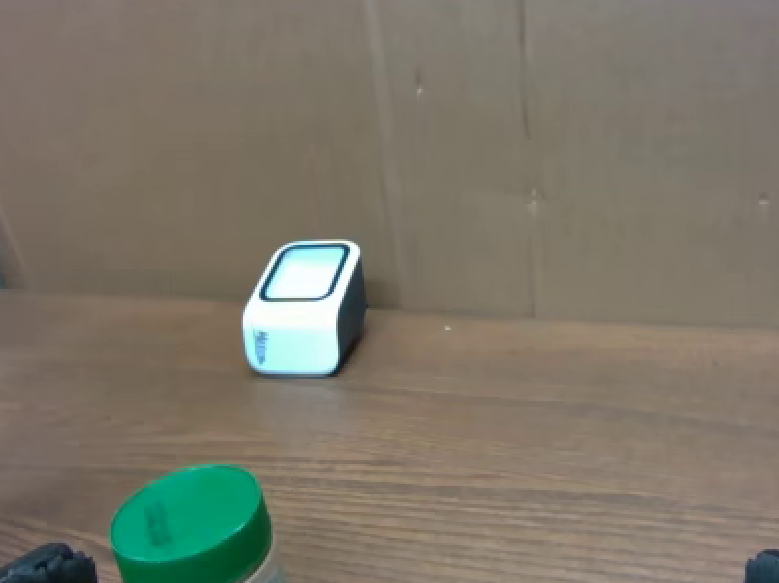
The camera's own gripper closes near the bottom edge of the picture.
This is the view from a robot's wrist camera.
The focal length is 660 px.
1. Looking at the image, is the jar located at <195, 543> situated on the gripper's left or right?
left
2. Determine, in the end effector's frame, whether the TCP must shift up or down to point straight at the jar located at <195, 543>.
down
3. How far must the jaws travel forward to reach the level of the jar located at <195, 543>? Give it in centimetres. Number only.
13.4
